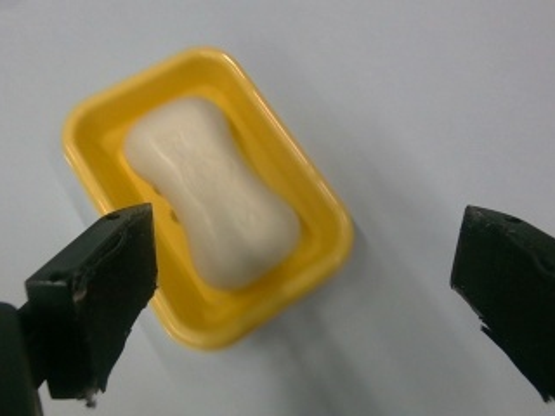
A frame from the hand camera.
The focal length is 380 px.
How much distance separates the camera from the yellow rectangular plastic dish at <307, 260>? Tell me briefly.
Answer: It's roughly 16.9 cm from the lens.
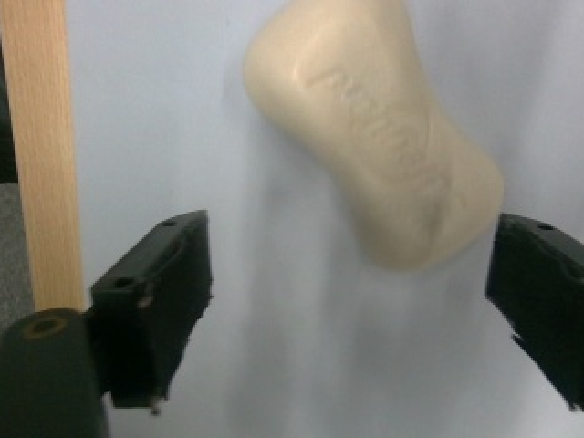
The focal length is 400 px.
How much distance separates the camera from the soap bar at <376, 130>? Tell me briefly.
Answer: It's roughly 10.8 cm from the lens.
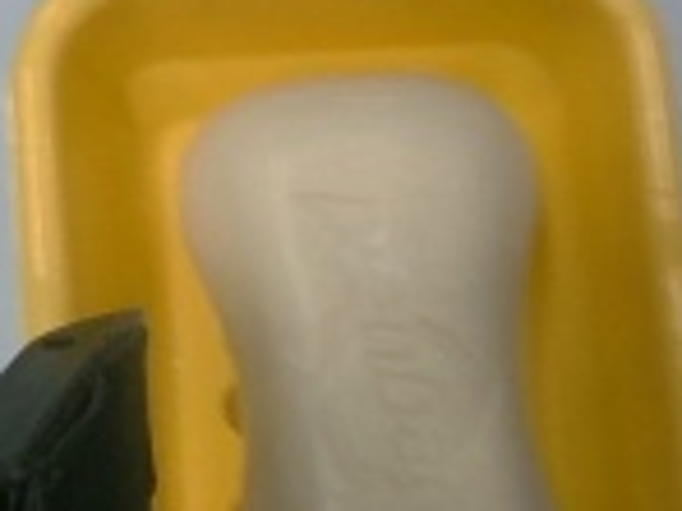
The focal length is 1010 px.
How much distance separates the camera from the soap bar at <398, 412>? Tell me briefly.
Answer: It's roughly 12.5 cm from the lens.
